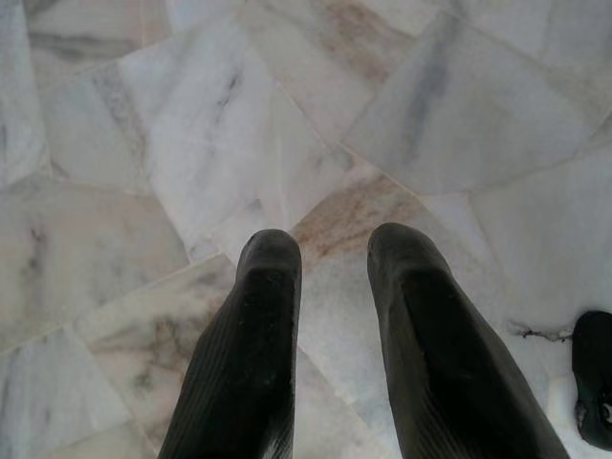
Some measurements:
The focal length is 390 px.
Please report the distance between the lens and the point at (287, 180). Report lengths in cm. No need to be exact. 70 centimeters
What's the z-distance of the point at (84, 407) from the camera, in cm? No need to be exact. 70 centimeters
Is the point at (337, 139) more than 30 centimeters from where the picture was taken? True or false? true
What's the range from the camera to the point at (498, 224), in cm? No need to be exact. 64 centimeters
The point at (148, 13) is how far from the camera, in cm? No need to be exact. 83 centimeters
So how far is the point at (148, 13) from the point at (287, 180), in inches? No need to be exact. 20 inches
